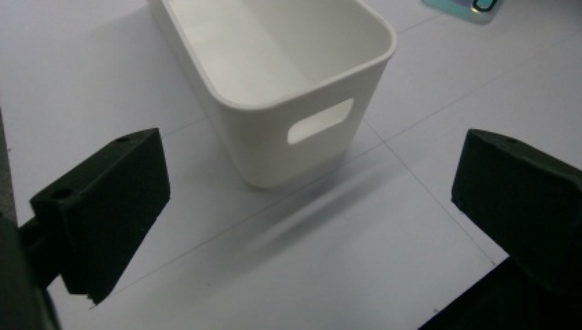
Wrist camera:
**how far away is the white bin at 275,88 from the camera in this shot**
10.0 inches

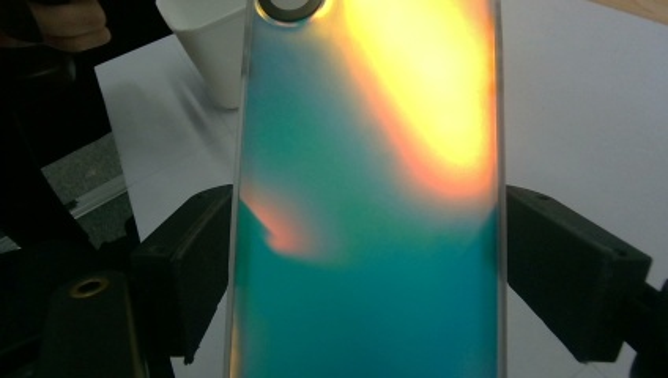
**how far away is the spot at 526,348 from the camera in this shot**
7.3 inches

